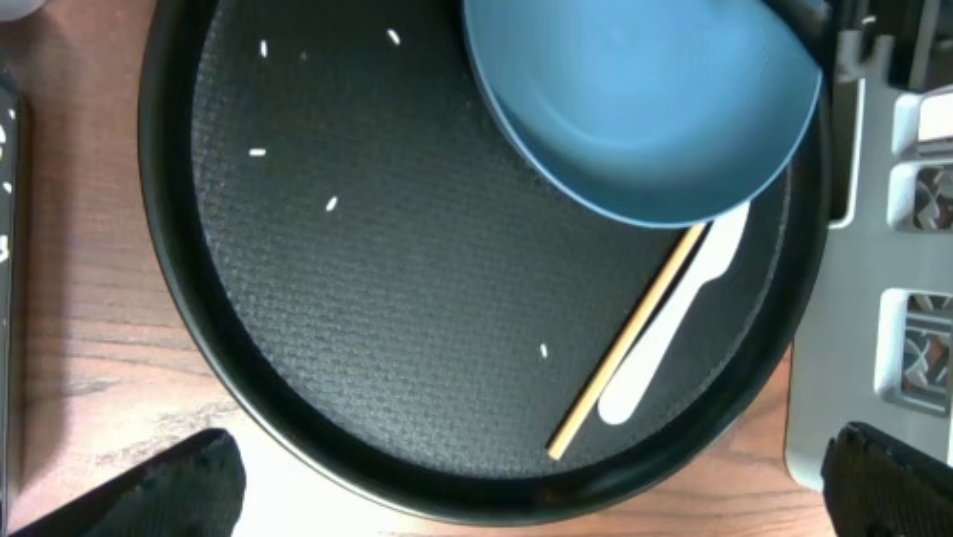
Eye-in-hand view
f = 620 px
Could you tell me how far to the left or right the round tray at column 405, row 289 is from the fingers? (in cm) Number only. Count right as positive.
-6.0
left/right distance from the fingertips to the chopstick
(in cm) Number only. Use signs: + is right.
+4.5
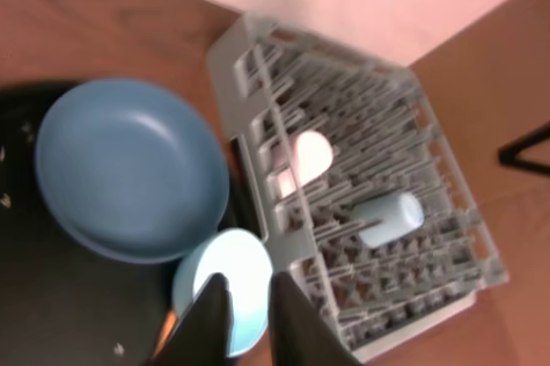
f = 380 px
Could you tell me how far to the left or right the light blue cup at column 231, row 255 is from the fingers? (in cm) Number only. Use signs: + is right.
-2.1
